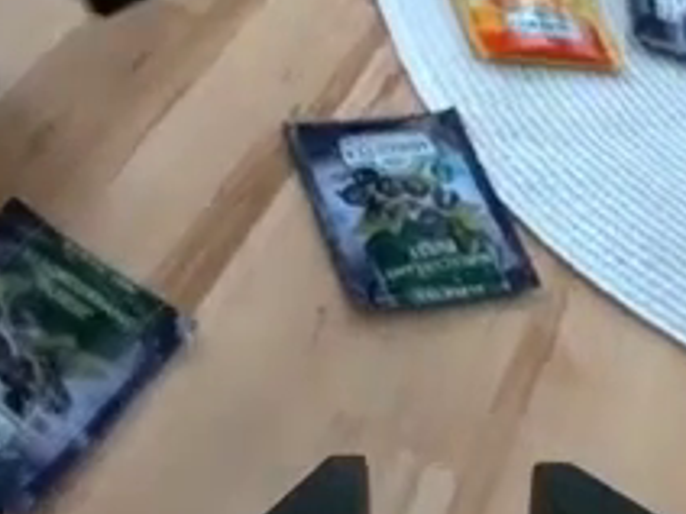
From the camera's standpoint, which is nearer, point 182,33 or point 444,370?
point 444,370

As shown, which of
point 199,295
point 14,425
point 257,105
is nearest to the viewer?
point 14,425

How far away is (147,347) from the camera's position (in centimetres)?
28.8

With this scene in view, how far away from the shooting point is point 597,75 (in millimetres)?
415

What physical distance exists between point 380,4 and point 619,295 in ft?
0.481

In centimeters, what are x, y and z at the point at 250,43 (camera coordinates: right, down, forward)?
(-3.2, -7.4, 37.6)

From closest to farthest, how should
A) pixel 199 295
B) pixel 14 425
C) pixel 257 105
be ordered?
pixel 14 425 → pixel 199 295 → pixel 257 105

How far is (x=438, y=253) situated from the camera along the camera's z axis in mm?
336

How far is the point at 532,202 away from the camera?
1.192 ft

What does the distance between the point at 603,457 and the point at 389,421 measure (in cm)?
6.7

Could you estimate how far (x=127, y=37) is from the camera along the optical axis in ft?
1.185

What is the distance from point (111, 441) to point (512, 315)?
0.436 feet

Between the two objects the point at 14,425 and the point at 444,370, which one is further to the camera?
the point at 444,370

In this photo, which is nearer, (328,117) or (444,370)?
(444,370)

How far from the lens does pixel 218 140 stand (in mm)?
344

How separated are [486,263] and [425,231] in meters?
0.022

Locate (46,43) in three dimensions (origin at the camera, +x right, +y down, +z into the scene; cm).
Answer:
(-9.6, -6.9, 35.0)

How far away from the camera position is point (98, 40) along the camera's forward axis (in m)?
0.356

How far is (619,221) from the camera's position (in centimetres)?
36.8

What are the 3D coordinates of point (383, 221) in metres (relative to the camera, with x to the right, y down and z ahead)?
(0.013, -0.011, 0.338)

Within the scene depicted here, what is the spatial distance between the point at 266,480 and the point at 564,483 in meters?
0.186

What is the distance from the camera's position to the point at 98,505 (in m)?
0.260

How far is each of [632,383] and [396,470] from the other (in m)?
0.089
